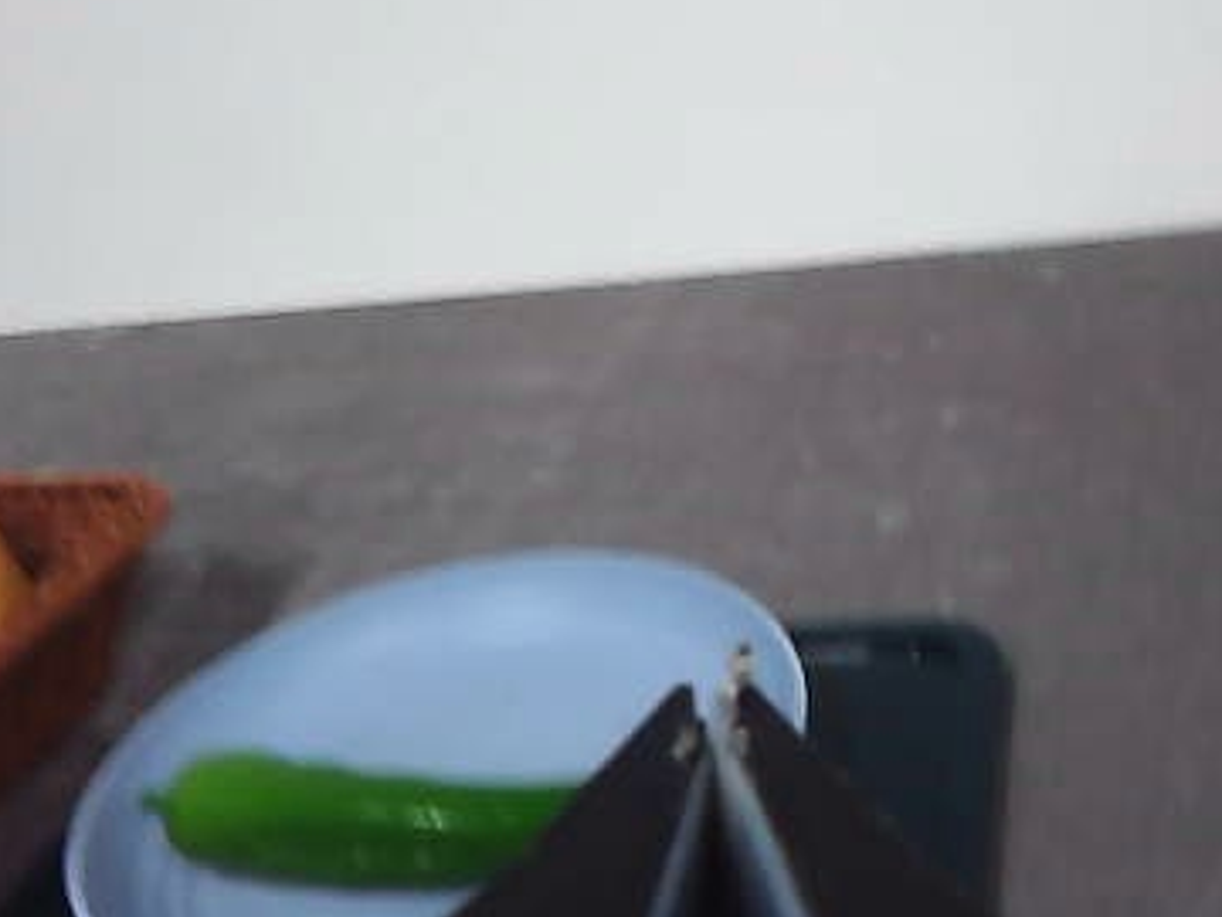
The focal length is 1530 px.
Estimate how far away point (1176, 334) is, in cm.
65.1
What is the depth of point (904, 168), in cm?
77.1
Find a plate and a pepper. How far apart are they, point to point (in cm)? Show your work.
Plate: pixel (507, 663), depth ≈ 49.1 cm
Pepper: pixel (246, 810), depth ≈ 40.1 cm
Difference in the image plane ≈ 6.1 cm
Depth difference = 49.1 - 40.1 = 9.0 cm
Distance = sqrt(difference in the image plane^2 + depth difference^2) = sqrt(6.1^2 + 9.0^2) = 10.9 cm
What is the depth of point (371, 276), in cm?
85.6
